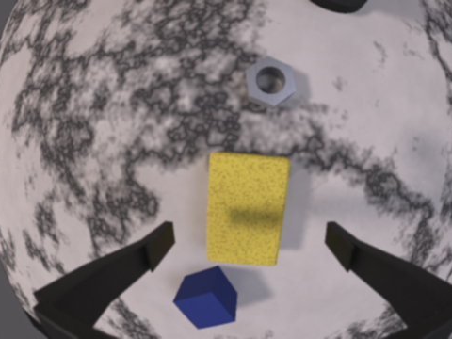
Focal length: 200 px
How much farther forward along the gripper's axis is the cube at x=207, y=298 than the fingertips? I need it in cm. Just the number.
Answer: 2.8
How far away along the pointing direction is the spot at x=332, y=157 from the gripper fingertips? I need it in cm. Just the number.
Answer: 7.0
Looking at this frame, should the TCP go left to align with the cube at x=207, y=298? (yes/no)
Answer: Yes
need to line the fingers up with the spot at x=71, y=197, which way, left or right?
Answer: left
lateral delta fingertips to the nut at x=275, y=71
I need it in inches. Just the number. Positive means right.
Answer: 0.9
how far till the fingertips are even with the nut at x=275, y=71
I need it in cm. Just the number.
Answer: 5.6
